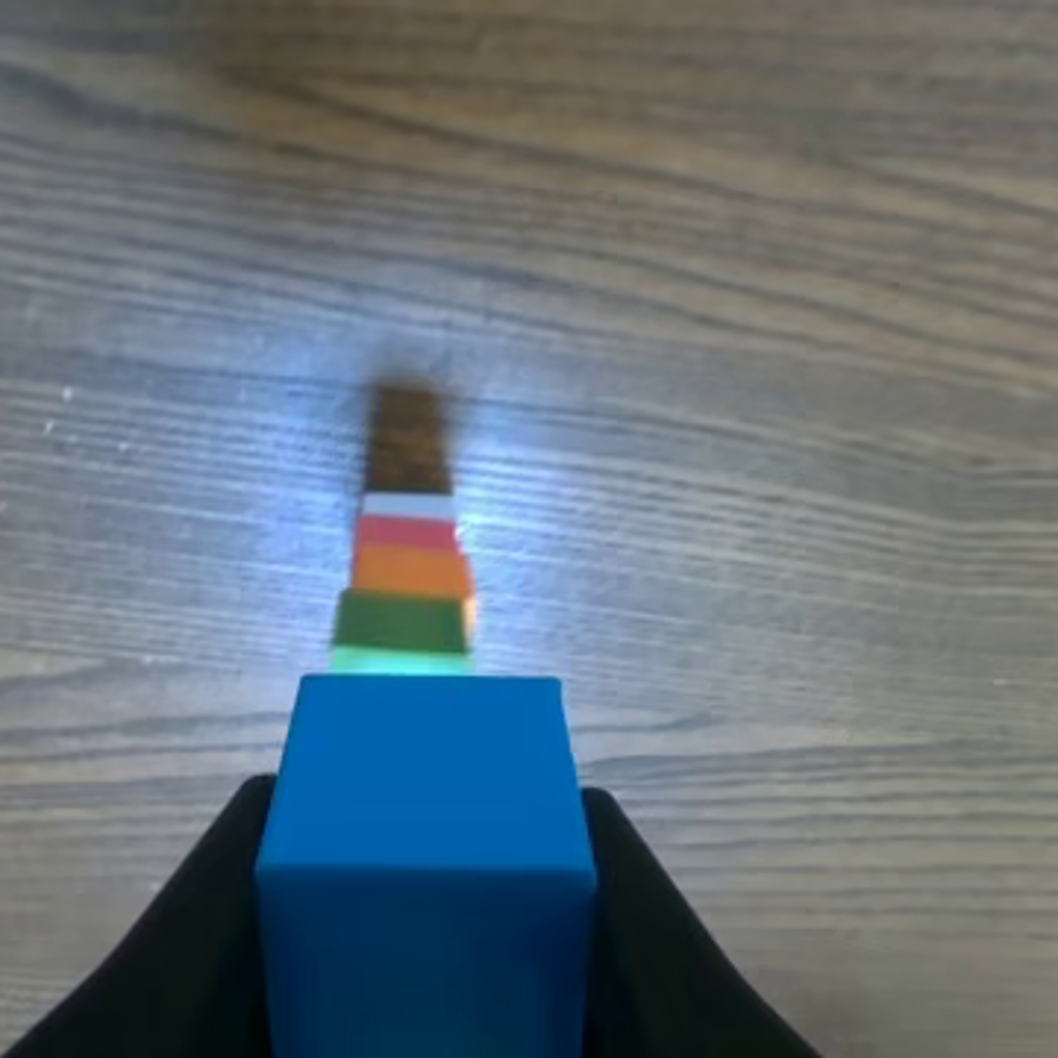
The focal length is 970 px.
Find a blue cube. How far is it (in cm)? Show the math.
Location: (424, 880)
Opposite edges: (257, 866), (592, 866)
Size in the image = 592 - 257 = 335 px
Physical size ≈ 2.5 cm
Depth = focal length * physical size / size in the image = 970 * 2.5 / 335 = 7.2 cm
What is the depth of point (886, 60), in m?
0.238
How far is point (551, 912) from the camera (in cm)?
7.2
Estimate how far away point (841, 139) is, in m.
0.243
